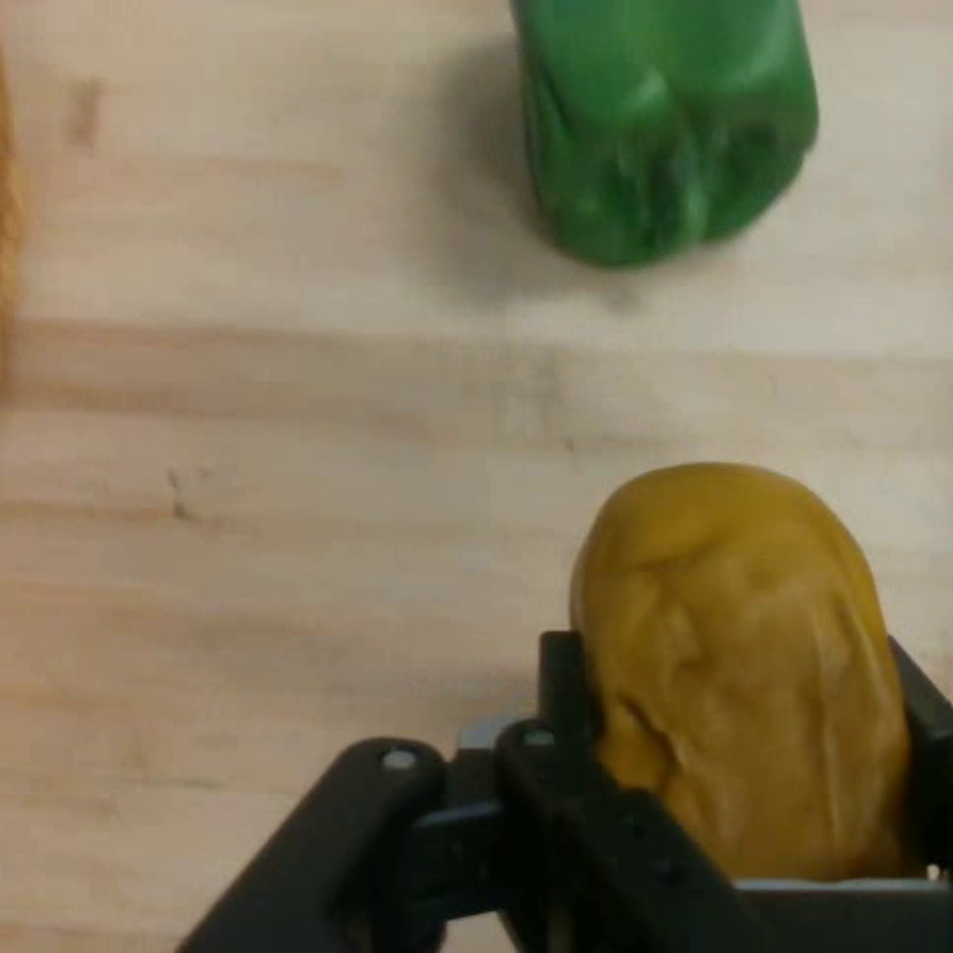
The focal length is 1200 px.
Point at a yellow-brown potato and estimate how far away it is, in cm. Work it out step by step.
Position in the image: (743, 666)
Edge pixels: (602, 712), (889, 650)
Size in pixels = √((889 - 602)² + (712 - 650)²) = 294 px
True size ≈ 3.7 cm
Distance from the camera = focal length × true size / size in pixels = 1200 × 3.7 / 294 = 15.1 cm
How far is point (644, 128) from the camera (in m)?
0.25
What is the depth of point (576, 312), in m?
0.29
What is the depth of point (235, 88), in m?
0.31
